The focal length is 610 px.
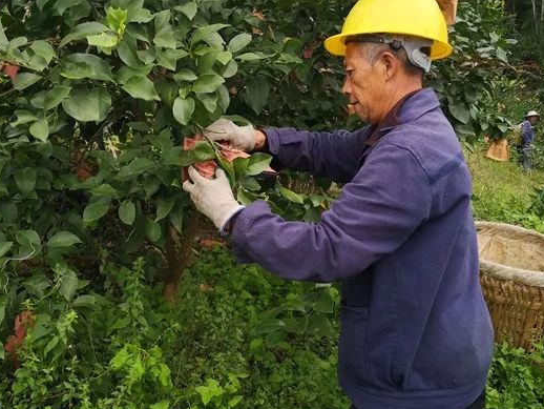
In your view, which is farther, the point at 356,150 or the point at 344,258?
the point at 356,150

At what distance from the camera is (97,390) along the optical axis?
1865mm

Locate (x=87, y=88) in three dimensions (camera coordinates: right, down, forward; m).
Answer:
(-0.42, -0.26, 1.37)

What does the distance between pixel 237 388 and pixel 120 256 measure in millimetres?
678

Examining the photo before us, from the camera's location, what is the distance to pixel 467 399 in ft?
5.08

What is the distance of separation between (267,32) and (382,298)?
1.03 meters

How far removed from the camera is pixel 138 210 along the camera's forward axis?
1.69 meters

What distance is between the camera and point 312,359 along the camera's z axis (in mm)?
2334

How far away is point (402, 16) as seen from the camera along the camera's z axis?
4.70 feet

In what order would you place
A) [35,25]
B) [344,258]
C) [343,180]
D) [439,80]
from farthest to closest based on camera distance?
[439,80] → [343,180] → [35,25] → [344,258]

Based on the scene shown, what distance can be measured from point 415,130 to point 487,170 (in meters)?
6.11

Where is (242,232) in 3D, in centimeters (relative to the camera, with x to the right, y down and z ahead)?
(-7, 6, 132)

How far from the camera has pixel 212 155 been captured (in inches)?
56.0

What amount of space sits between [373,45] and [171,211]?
0.65m

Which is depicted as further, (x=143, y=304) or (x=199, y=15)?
(x=143, y=304)

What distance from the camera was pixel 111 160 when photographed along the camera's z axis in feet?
5.33

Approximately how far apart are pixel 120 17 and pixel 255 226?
21.1 inches

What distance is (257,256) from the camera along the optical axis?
1318 millimetres

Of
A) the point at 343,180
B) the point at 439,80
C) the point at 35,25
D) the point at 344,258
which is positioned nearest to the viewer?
the point at 344,258

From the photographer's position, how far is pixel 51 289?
1636 mm

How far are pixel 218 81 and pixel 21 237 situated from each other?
0.67 metres

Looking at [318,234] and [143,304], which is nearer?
[318,234]

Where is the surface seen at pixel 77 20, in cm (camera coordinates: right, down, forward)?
(-47, -44, 147)
